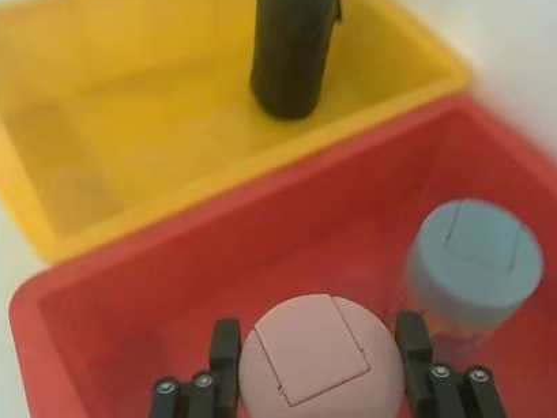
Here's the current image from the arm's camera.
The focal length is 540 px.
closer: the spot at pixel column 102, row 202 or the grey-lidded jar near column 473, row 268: The grey-lidded jar near column 473, row 268
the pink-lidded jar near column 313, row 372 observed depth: 16 cm
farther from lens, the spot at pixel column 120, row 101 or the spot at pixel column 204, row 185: The spot at pixel column 120, row 101
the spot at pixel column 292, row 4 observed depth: 28 cm
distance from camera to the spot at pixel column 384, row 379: 16 cm
